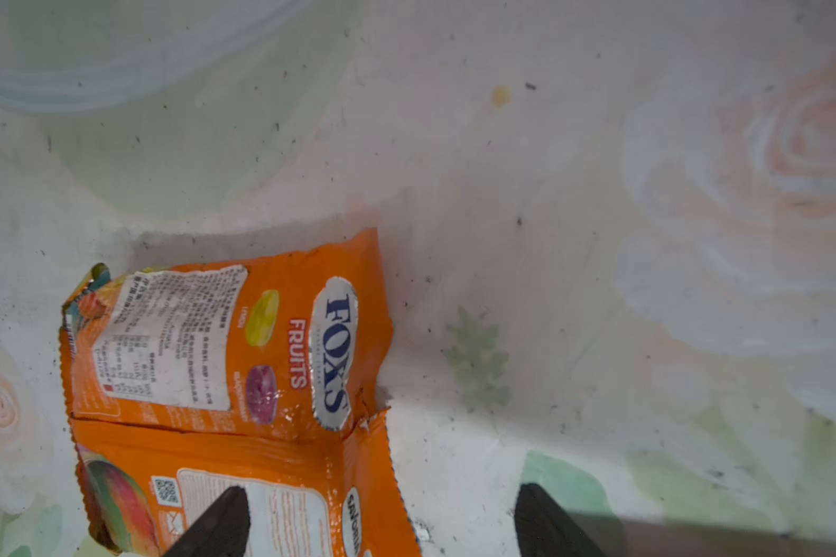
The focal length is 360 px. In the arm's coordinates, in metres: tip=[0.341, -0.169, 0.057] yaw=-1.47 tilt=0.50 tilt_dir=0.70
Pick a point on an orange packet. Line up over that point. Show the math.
Orange packet: pixel (244, 346)
Where the gripper would land: (415, 440)
Error right in the image ~ -0.048 m
Error up in the image ~ 0.037 m
Image right, in the arm's axes = (cos(yaw), sin(yaw)) = (cos(-1.47), sin(-1.47)) = (0.101, -0.995)
Image up, in the arm's axes = (-sin(yaw), cos(yaw)) = (0.995, 0.101)
Move = error right * image right + error up * image up = -0.048 * (0.101, -0.995) + 0.037 * (0.995, 0.101) = (0.032, 0.051) m
New position = tip + move = (0.341, -0.169) + (0.032, 0.051) = (0.373, -0.118) m
Length of the move = sqrt(0.032**2 + 0.051**2) = 0.060 m
Lined up before moving (within 0.02 m)? 0.060 >= 0.02, so no
